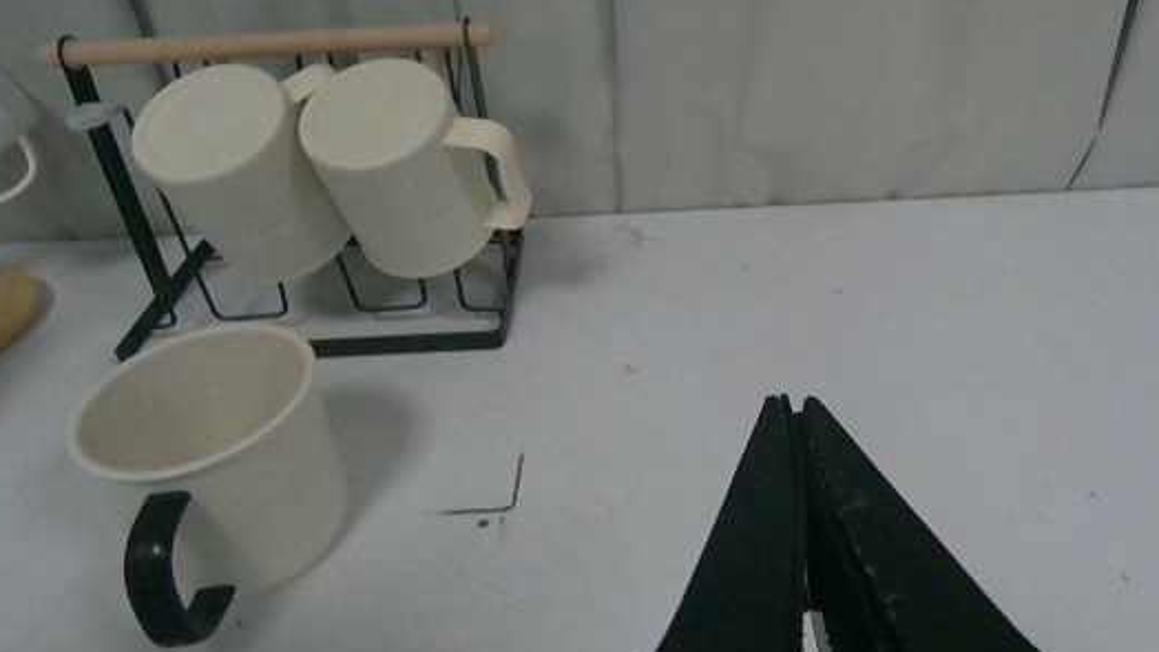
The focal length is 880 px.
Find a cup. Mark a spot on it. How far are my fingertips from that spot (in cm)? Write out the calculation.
Where the fingertips would meet: at (754, 413), depth ≈ 10.0 cm
Cup: at (180, 476), depth ≈ 32.5 cm
Forward = object depth - fingertip depth = 32.5 - 10.0 = 22.5 cm
Right of the fingertips ≈ -19.5 cm
Down from the fingertips ≈ 7.4 cm
Straight-line distance = √(forward² + right² + down²) = √(22.5² + (-19.5)² + 7.4²) = 30.7 cm
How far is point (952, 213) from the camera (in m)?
0.64
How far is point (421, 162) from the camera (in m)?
0.43
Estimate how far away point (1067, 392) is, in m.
0.48
